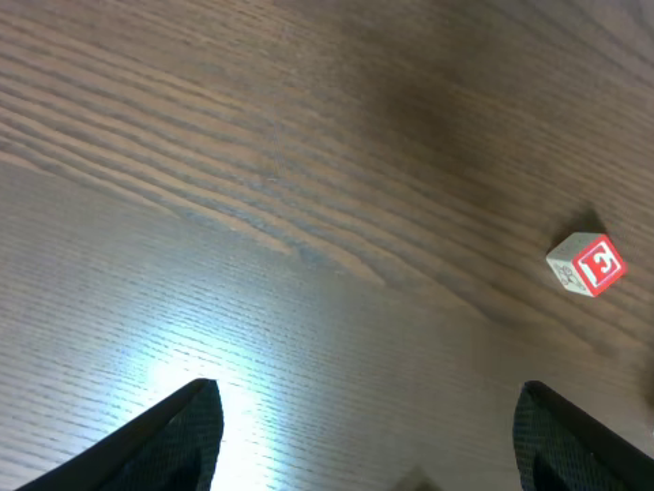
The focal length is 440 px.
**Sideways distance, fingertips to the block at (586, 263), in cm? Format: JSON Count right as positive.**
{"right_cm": 14.1}

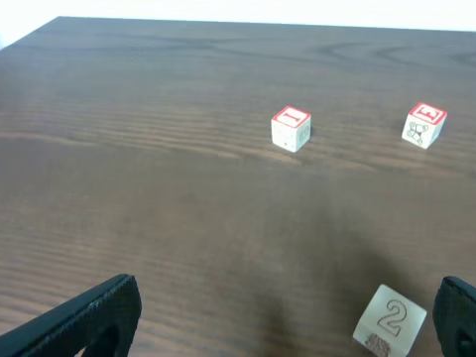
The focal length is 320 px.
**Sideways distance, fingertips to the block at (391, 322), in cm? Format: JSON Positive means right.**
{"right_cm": 6.2}

